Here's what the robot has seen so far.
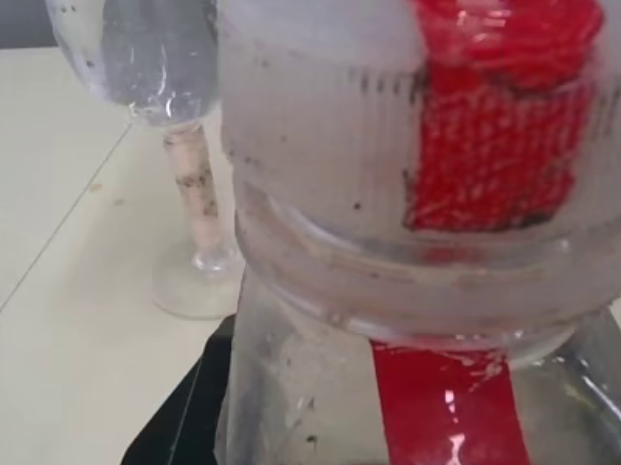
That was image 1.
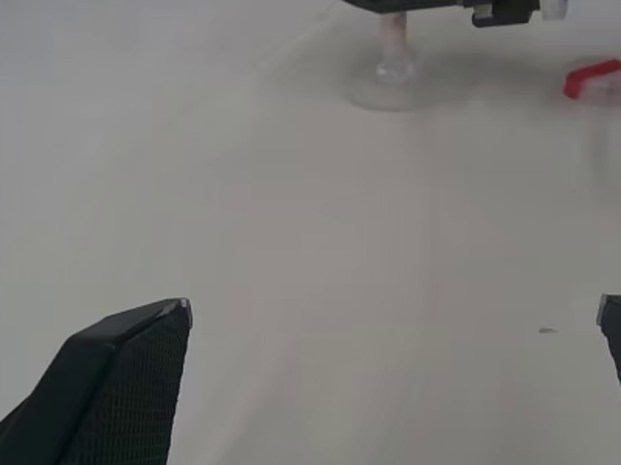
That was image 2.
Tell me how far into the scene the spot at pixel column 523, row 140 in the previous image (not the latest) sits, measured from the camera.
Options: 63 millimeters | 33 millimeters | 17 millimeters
63 millimeters
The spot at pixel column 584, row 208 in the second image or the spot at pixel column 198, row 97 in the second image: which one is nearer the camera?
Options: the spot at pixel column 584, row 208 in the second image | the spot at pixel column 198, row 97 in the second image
the spot at pixel column 584, row 208 in the second image
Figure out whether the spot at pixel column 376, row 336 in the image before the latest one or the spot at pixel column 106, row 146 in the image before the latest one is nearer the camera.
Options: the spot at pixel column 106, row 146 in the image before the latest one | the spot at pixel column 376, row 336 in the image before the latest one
the spot at pixel column 376, row 336 in the image before the latest one
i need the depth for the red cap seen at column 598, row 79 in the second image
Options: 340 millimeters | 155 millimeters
340 millimeters
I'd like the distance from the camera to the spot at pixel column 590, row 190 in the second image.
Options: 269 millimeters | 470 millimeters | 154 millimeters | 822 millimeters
269 millimeters
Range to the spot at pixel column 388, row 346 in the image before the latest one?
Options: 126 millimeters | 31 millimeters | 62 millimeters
62 millimeters
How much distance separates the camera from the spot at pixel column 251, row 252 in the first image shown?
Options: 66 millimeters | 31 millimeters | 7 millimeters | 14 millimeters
66 millimeters
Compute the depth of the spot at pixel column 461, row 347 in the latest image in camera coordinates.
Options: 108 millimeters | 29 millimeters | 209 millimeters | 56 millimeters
209 millimeters
